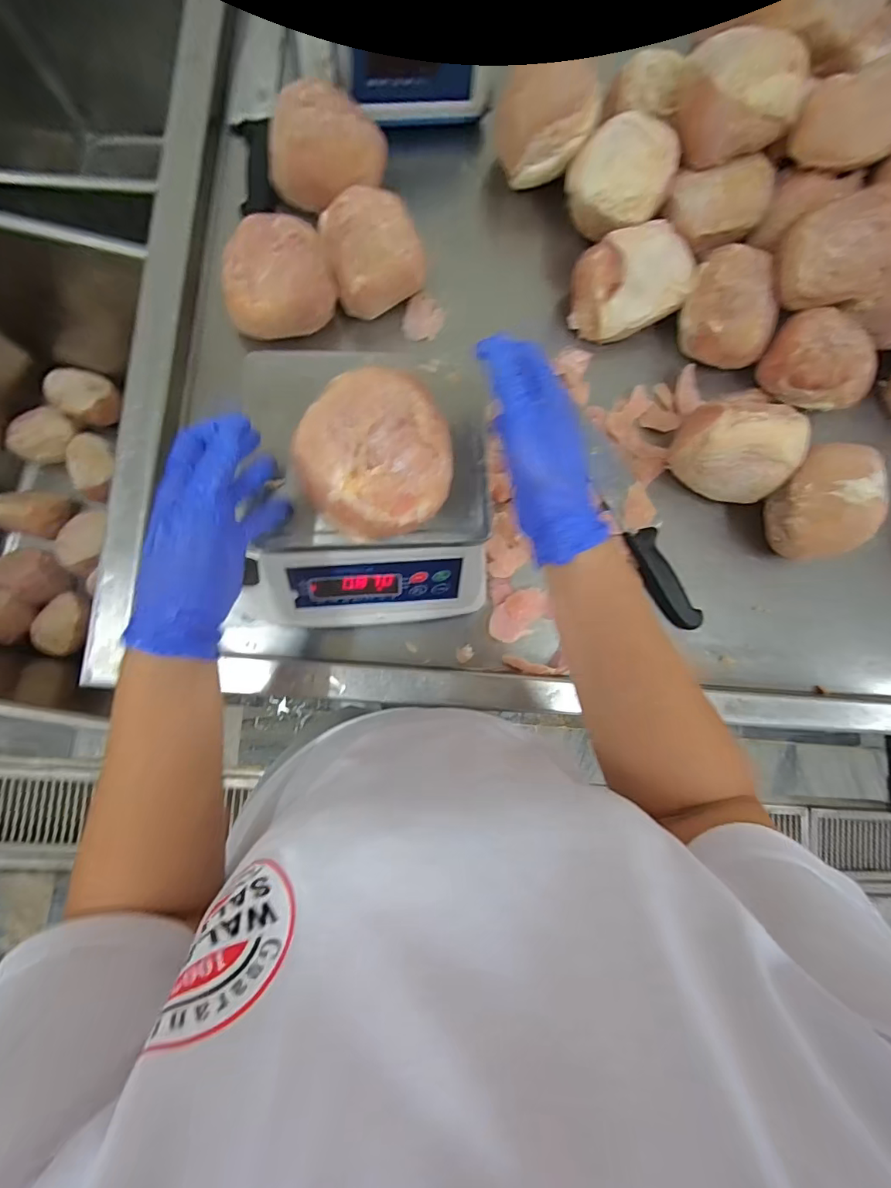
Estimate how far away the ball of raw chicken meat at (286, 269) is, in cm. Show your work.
Edge pixels: (278, 213), (278, 341)
True size ~ 14.0 cm
Size in pixels = 341 - 213 = 128 px
Focal length ~ 490 px
Depth = focal length * true size / size in pixels = 490 * 14.0 / 128 = 53.6 cm
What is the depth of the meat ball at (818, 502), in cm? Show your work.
Edge pixels: (763, 507), (889, 507)
True size ~ 14.6 cm
Size in pixels = 889 - 763 = 126 px
Depth = focal length * true size / size in pixels = 490 * 14.6 / 126 = 56.8 cm
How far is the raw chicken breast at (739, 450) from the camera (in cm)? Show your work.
Edge pixels: (668, 449), (809, 449)
True size ~ 16.5 cm
Size in pixels = 809 - 668 = 141 px
Depth = focal length * true size / size in pixels = 490 * 16.5 / 141 = 57.3 cm
